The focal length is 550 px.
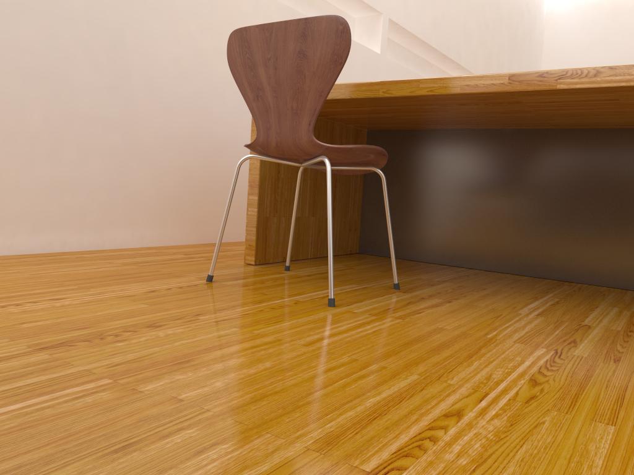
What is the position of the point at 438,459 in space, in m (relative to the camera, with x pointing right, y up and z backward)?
(0.13, -0.24, -0.58)

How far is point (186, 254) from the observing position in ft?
6.84

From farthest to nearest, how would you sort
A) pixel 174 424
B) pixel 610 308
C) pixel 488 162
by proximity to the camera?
1. pixel 488 162
2. pixel 610 308
3. pixel 174 424

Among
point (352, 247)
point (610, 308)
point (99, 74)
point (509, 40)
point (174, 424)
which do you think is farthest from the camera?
point (509, 40)

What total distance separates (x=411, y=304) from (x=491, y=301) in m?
0.27

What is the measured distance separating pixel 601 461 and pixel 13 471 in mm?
599

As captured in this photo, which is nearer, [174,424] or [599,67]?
[174,424]

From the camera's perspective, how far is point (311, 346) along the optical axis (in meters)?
0.97

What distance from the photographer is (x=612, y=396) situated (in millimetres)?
815

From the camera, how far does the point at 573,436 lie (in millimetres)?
661

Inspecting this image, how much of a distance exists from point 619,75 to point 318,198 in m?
1.18

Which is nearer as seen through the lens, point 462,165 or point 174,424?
point 174,424

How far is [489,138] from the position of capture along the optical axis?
84.9 inches

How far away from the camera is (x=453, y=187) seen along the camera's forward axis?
2243mm

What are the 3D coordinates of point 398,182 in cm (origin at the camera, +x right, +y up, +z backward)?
(35, 24, -238)

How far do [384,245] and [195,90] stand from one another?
3.48 ft

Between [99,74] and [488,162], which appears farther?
[488,162]

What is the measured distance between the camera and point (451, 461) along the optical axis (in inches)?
22.8

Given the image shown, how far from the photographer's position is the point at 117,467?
0.52m

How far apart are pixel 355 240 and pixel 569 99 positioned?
3.91 ft

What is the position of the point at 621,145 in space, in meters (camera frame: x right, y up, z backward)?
(1.06, 0.32, -1.90)

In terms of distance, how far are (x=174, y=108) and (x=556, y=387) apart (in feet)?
6.21

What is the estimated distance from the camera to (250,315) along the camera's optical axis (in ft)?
3.85
